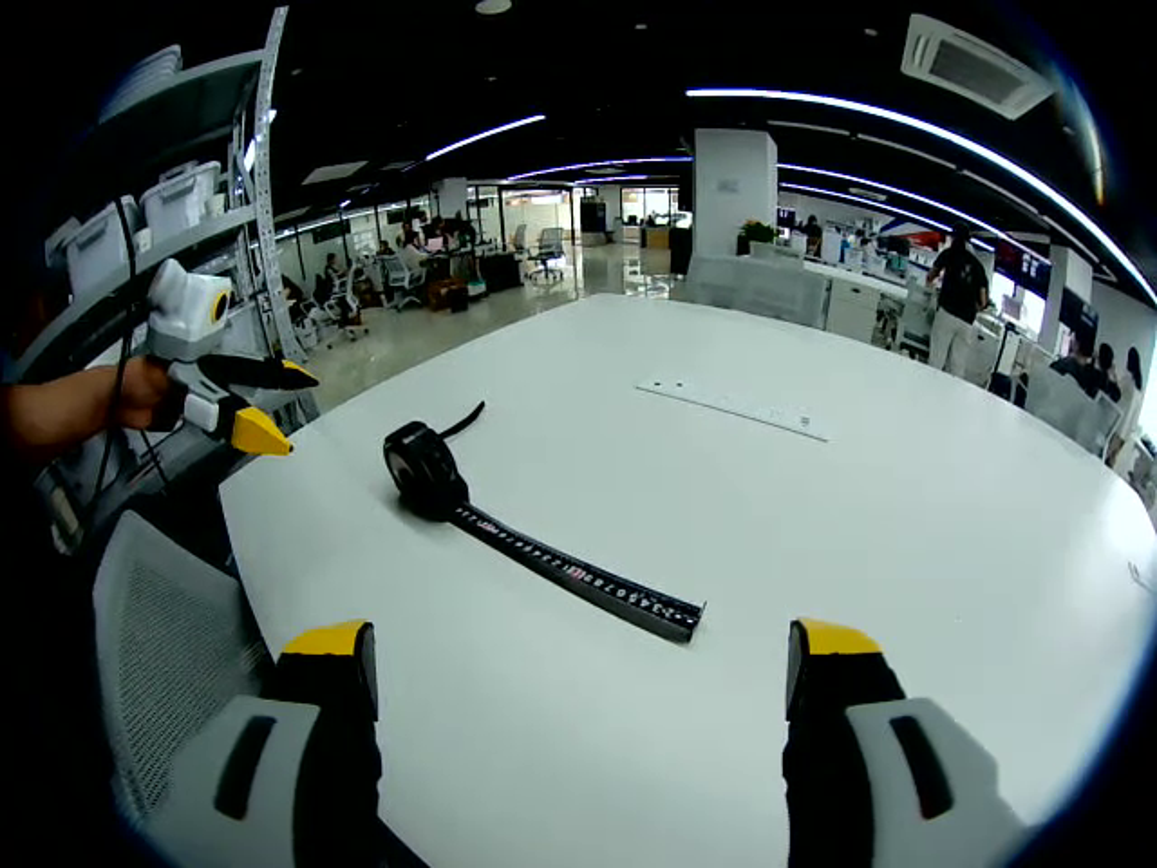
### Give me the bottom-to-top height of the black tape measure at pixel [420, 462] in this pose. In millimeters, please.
Its top is 80 millimeters up.

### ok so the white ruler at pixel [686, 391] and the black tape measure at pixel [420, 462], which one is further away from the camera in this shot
That's the white ruler.

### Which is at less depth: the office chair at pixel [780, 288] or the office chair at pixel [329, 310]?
It's the office chair at pixel [780, 288].

